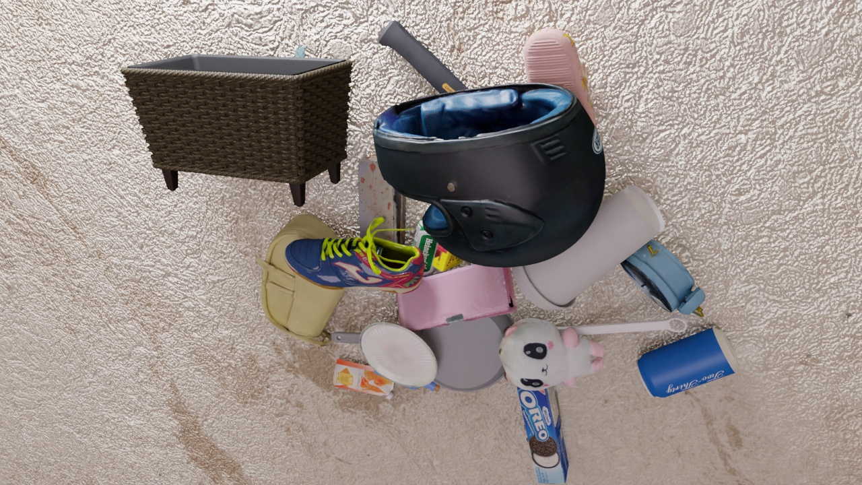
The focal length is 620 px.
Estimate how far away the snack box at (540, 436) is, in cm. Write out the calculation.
Edge pixels: (536, 390), (552, 484)
Real span across the view ≈ 17.9 cm
Span in pixels = √((552 − 536)² + (484 − 390)²) = 95 px
Distance from the camera = focal length × real span ÷ span in pixels = 620 × 17.9 ÷ 95 = 116.8 cm
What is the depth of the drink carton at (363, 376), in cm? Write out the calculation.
Edge pixels: (333, 372), (393, 385)
Real span across the view ≈ 12.4 cm
Span in pixels = √((393 − 333)² + (385 − 372)²) = 61 px
Distance from the camera = focal length × real span ÷ span in pixels = 620 × 12.4 ÷ 61 = 126.0 cm
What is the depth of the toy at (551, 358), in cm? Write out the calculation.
Edge pixels: (498, 352), (604, 352)
Real span across the view ≈ 18.2 cm
Span in pixels = 604 − 498 = 106 px
Distance from the camera = focal length × real span ÷ span in pixels = 620 × 18.2 ÷ 106 = 106.5 cm
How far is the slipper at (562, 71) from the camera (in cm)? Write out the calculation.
Edge pixels: (531, 34), (595, 123)
Real span across the view ≈ 16.4 cm
Span in pixels = √((595 − 531)² + (123 − 34)²) = 110 px
Distance from the camera = focal length × real span ÷ span in pixels = 620 × 16.4 ÷ 110 = 92.4 cm
